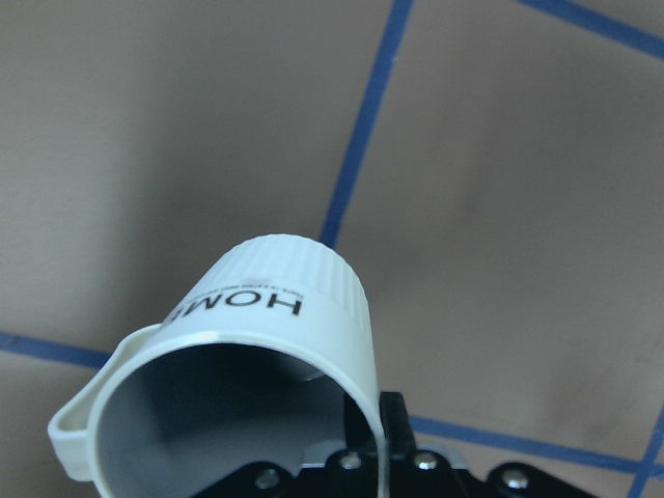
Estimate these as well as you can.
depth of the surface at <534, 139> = 26.4 centimetres
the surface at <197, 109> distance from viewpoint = 24.1 centimetres
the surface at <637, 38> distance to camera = 26.1 centimetres
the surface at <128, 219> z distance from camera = 24.7 centimetres
